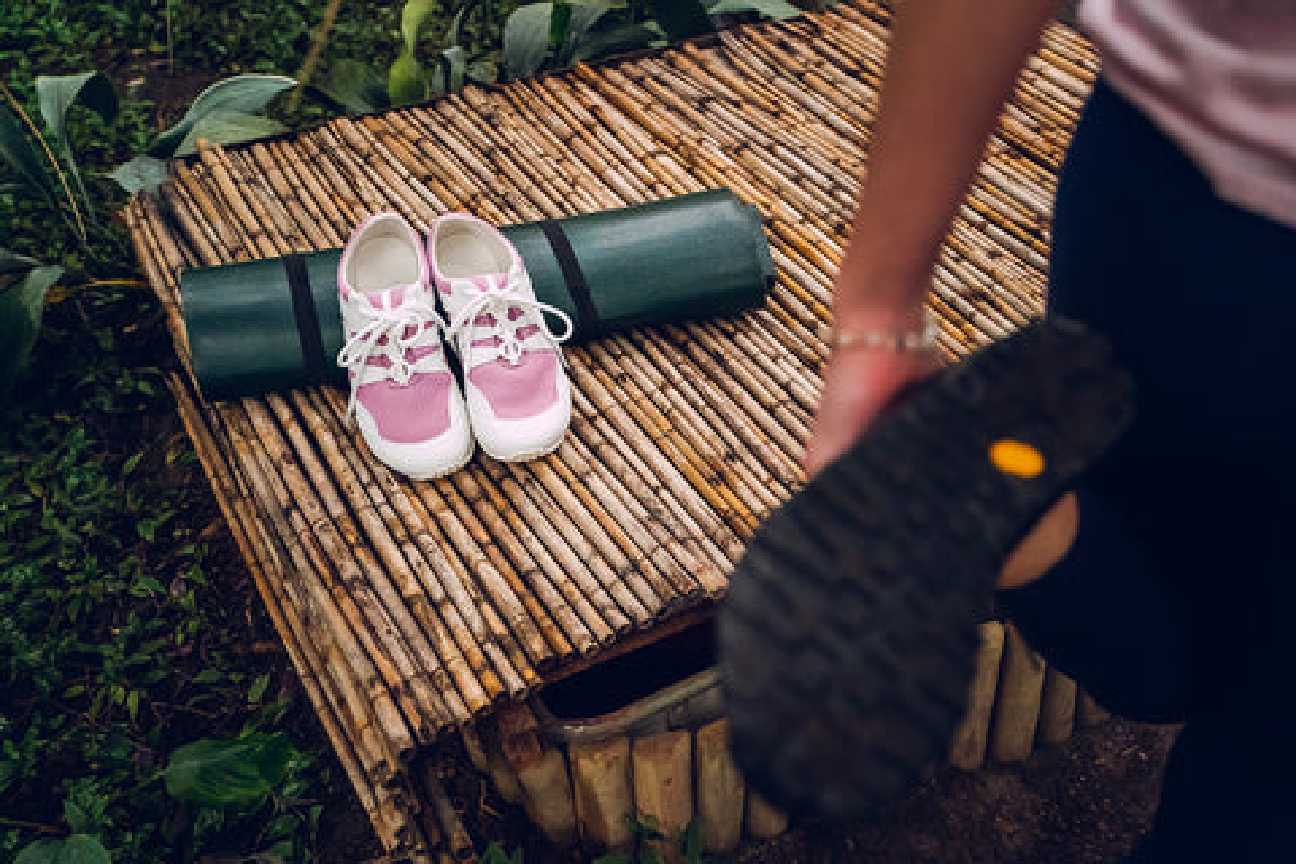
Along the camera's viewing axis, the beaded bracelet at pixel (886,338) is 0.81 meters out.
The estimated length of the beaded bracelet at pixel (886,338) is 0.06 meters.
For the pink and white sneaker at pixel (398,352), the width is 0.09 meters.
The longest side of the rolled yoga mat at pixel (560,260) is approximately 0.53 meters.
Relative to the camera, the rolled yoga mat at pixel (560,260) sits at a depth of 1.34 meters.
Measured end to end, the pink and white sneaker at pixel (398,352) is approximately 0.23 meters.
